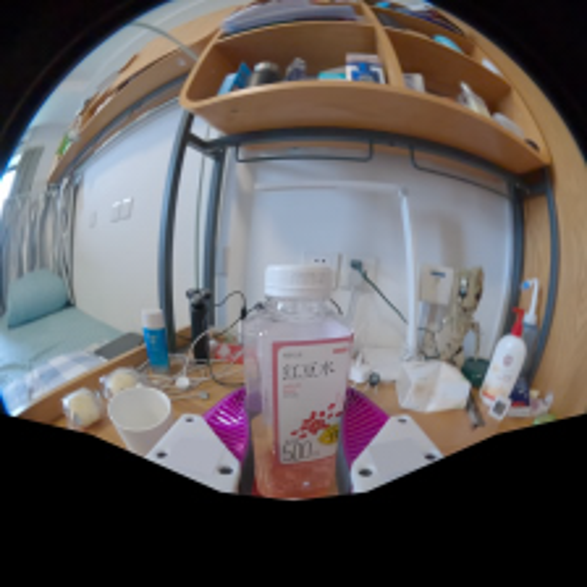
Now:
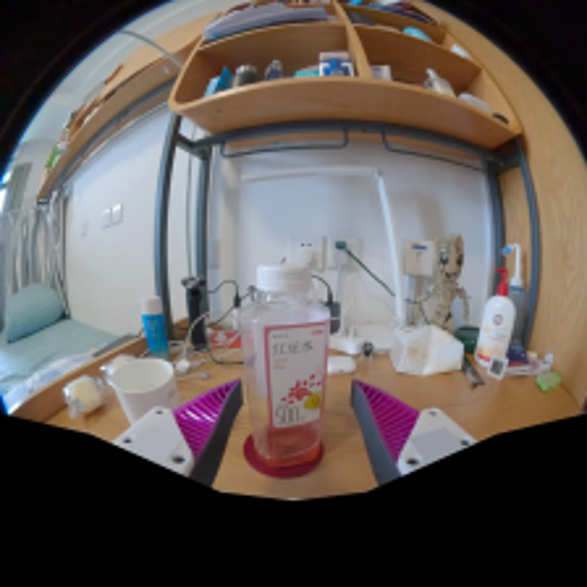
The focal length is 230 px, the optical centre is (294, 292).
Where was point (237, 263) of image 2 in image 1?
[246, 273]
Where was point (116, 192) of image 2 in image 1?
[127, 186]
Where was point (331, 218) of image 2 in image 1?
[348, 235]
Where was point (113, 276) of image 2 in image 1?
[119, 272]
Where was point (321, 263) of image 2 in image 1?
[334, 281]
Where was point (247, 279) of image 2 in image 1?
[256, 293]
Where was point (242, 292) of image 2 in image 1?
[250, 305]
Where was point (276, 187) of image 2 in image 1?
[292, 196]
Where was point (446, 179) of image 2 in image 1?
[471, 202]
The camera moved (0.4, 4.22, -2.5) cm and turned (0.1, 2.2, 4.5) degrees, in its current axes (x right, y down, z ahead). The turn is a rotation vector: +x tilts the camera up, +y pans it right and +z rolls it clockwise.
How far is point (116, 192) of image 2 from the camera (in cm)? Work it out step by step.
Same point in image 1: (127, 186)
Lens distortion: too large to triangulate
Estimated depth ≈ 67.5 cm
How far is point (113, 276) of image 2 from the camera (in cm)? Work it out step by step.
Same point in image 1: (119, 272)
Lens distortion: too large to triangulate
Estimated depth ≈ 73.3 cm
